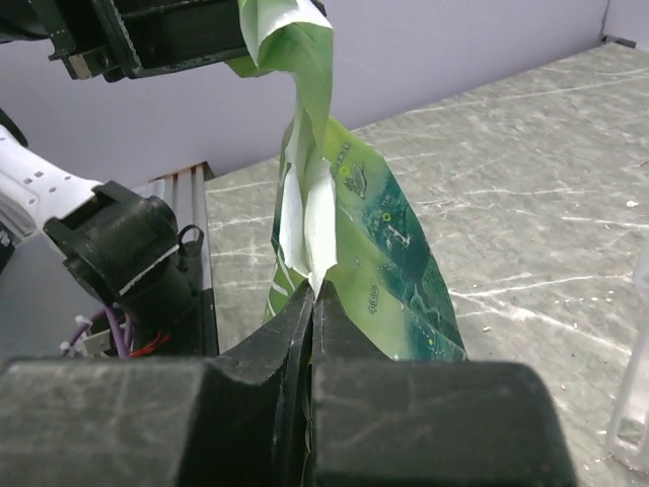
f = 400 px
Camera distance of point <471, 31>? A rough figure will do.
630 mm
Please tell me the depth of point <255, 218> as seen from the camera. A rough figure will do.
513 mm
Point <293, 35> — depth? A rough figure will do.
121 mm
What's the 3D distance point <161, 399> to point <233, 298>? A rough figure will do.
401 mm
Could you figure out which of point <594, 72> and point <444, 168> is farther away?
Point <594, 72>
